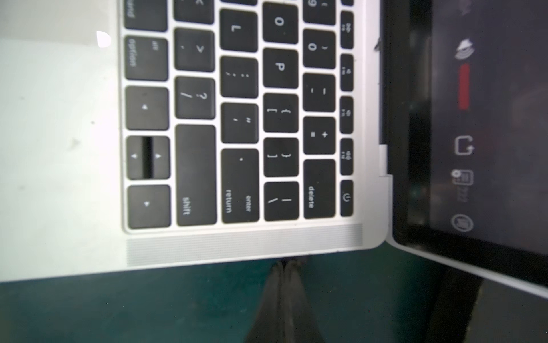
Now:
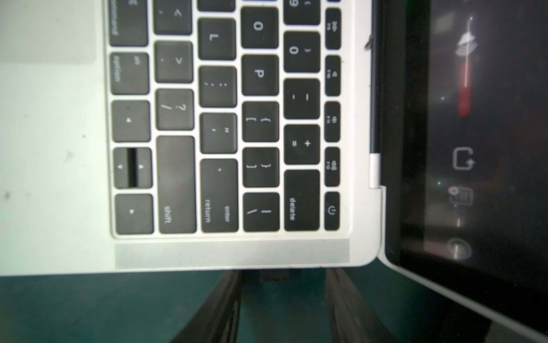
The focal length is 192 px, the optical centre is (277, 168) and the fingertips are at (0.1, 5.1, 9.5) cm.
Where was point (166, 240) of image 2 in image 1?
[185, 233]
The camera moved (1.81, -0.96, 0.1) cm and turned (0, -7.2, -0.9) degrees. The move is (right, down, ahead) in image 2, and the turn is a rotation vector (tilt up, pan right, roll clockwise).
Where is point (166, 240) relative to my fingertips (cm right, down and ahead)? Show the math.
Same point in image 1: (185, 233)
Lens distortion: small
Without the rotation = (185, 233) rotated by (0, 7.2, 0.9) degrees = (212, 229)
Disparity in x = 212 - 166 = 46 px
Pixels from centre = 212 - 277 = -65 px
Depth = (focal length · move right - pixels from centre · move ahead) / disparity = (192 · 1.81 - (-65) · 0.1) / 46 = (347.52 - (-6.5)) / 46 = 354.02 / 46 = 7.7 cm
Right of the camera ≈ -4.5 cm
Down from the camera ≈ 2.7 cm
From the fingertips = (right, down, depth) - fingertips = (-4.5, 2.7, 7.7) - (0.1, 5.1, 9.5) = (-4.6, -2.4, -1.8) cm
Between the fingers? no
